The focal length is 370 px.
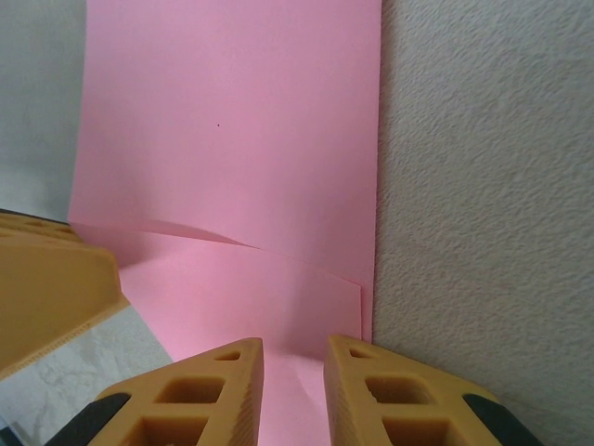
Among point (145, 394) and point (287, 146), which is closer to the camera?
point (145, 394)

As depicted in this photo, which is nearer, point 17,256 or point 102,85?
point 17,256

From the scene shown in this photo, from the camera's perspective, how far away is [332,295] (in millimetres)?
88

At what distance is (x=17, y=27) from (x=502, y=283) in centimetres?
20.3

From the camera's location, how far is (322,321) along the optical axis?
93 mm

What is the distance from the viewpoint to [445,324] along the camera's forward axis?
0.242 ft

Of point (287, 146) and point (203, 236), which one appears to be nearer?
point (287, 146)

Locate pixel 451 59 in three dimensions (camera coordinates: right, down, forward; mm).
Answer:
(27, -27, 62)

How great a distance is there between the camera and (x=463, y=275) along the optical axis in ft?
0.228

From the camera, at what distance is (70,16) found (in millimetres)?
129

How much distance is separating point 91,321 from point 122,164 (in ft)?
0.188

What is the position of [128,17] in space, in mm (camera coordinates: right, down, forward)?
(-50, -62, 110)

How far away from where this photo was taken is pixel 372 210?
0.077 metres

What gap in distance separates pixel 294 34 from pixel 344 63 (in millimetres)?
14

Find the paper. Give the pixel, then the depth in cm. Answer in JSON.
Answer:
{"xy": [231, 157], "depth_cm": 9.8}

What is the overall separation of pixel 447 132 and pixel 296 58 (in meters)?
0.036

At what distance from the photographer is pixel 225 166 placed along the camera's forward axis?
100 millimetres

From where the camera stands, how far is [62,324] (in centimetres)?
9.1
